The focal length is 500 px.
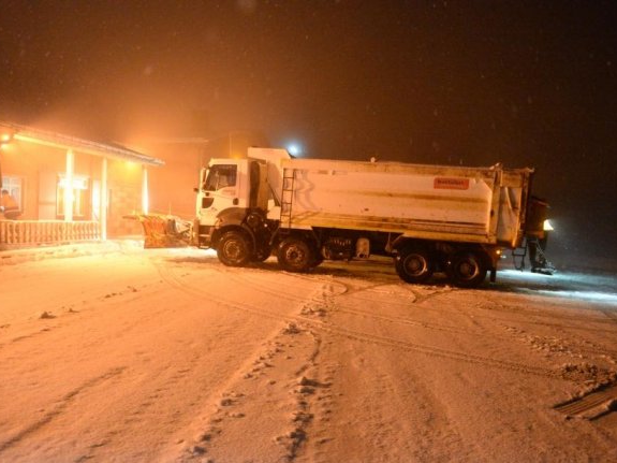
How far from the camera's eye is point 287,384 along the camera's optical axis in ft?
15.3

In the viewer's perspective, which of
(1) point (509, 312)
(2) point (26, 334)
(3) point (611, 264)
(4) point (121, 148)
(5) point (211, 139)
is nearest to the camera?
(2) point (26, 334)

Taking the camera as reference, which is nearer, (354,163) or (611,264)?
(354,163)

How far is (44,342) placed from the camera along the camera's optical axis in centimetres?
563

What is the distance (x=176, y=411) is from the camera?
3880 millimetres

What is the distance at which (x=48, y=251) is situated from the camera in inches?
577

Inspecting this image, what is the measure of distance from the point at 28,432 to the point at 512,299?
992 cm

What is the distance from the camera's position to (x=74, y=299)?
8.24 meters

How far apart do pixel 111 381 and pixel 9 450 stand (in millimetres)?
1314

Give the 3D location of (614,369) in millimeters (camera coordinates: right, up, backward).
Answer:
(3614, -1623, -5851)

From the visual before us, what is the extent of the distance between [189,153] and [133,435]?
1213 inches

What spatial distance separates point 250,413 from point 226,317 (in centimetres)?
361

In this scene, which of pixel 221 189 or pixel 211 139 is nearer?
pixel 221 189

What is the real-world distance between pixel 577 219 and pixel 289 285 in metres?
42.5

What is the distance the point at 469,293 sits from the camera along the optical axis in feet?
38.0

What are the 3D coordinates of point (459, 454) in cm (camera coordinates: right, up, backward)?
(104, -154, -342)

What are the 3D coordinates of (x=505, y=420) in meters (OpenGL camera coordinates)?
(1.62, -1.55, -4.08)

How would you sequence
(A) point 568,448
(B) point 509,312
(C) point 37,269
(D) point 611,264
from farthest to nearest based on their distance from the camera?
(D) point 611,264 → (C) point 37,269 → (B) point 509,312 → (A) point 568,448

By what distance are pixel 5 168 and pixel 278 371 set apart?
15.5 m

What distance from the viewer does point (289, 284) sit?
37.5 feet

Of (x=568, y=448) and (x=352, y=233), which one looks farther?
(x=352, y=233)

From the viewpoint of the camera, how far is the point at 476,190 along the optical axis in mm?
12551

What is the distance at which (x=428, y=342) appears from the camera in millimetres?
6602
